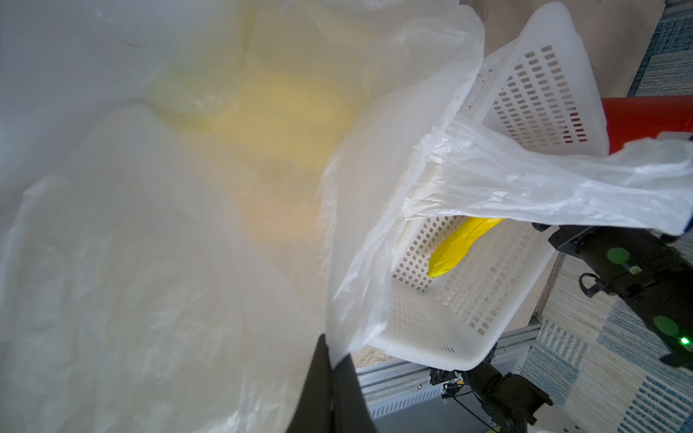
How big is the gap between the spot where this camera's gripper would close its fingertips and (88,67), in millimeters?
254

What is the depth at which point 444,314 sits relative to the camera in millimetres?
393

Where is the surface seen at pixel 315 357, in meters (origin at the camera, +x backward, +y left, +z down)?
(-0.080, 0.007, 0.046)

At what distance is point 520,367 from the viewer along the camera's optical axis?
2.276ft

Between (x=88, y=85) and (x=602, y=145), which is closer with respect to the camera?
(x=88, y=85)

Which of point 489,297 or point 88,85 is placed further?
point 489,297

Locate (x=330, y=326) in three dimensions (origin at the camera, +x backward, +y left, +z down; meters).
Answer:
(-0.085, 0.002, 0.038)

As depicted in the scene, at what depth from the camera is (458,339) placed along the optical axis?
36.1cm

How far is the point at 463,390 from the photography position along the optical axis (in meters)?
0.57

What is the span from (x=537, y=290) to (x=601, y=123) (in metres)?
0.47

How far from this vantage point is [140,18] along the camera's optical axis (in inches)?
7.26

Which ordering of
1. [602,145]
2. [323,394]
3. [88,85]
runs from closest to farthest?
[323,394] → [88,85] → [602,145]

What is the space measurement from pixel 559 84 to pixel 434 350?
1.092 feet

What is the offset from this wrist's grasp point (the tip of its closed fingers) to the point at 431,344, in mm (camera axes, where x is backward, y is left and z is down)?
(-218, -124, 112)

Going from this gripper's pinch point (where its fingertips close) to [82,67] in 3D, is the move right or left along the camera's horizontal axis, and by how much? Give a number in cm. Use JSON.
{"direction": "left", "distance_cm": 18.9}

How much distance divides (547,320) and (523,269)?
48.7 centimetres

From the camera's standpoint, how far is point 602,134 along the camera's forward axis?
30.5cm

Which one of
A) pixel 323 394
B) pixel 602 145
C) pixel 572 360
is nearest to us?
pixel 323 394

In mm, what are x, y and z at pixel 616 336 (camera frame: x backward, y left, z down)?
(-551, -642, 270)

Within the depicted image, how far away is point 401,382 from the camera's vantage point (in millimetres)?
459

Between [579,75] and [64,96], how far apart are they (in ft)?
1.58

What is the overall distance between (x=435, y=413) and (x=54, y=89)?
30.30 inches

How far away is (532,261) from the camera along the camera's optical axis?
1.136ft

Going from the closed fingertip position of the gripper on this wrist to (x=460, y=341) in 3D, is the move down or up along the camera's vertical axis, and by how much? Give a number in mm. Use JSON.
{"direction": "down", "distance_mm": 133}

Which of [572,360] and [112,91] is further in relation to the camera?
[572,360]

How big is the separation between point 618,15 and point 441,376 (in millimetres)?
670

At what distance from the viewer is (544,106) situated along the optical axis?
309 mm
